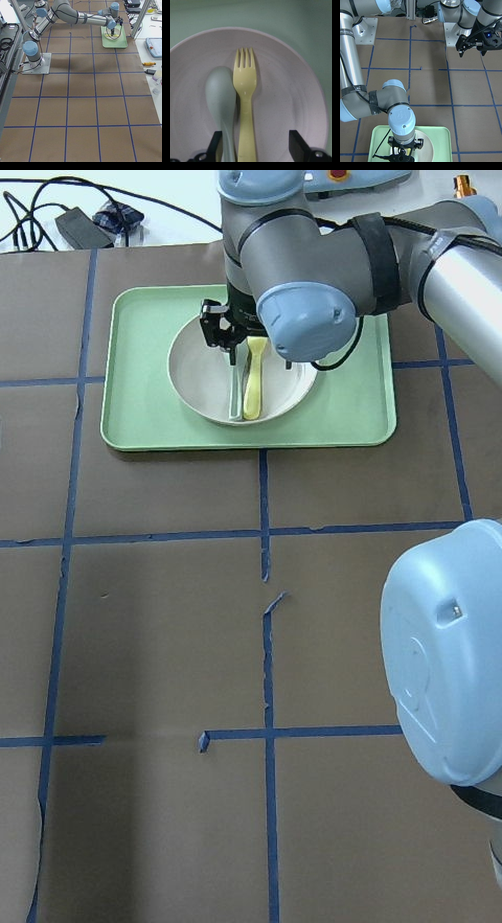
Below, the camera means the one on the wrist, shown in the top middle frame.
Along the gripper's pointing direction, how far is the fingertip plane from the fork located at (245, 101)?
about 2.1 centimeters
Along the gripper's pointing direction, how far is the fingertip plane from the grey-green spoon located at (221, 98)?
about 1.3 centimeters
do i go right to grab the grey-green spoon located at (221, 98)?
no
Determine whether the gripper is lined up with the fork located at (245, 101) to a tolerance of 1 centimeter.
no
